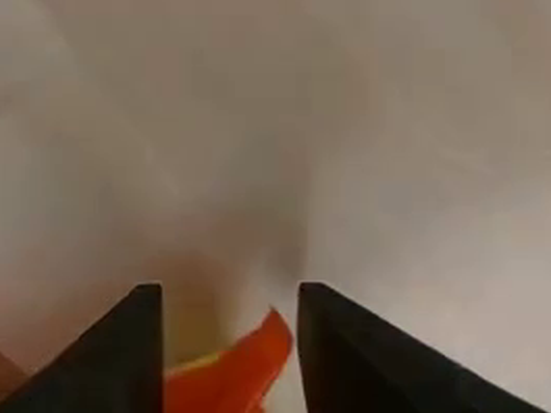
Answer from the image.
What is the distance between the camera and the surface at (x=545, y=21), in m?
0.094 metres
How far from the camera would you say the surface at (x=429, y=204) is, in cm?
10.7 centimetres
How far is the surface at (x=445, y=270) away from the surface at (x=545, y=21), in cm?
4.1 centimetres
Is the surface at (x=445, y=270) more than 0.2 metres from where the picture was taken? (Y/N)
N
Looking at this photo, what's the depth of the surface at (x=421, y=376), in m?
0.077 metres
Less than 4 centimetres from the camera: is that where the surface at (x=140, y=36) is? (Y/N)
N
